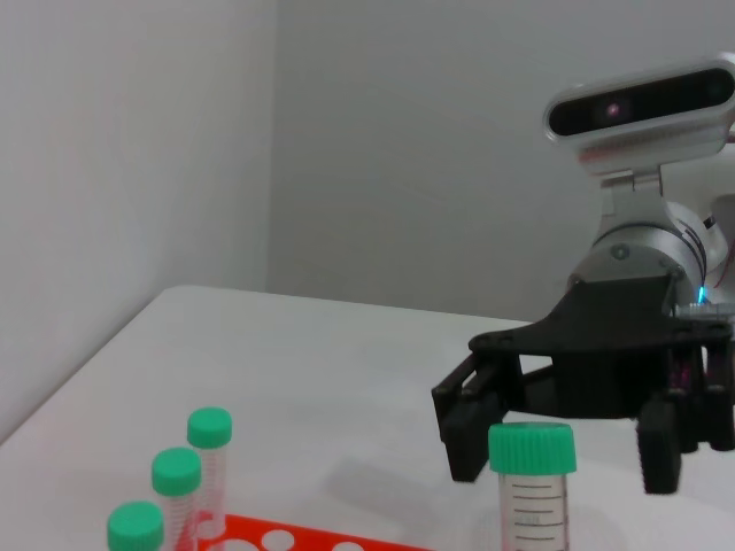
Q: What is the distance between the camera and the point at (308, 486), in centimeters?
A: 52 centimeters
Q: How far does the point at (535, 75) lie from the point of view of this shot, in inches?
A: 40 inches
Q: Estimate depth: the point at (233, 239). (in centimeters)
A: 101 centimeters
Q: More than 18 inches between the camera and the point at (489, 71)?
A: Yes
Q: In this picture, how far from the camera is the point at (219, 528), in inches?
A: 15 inches
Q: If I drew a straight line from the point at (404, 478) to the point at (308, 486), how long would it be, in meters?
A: 0.07 meters
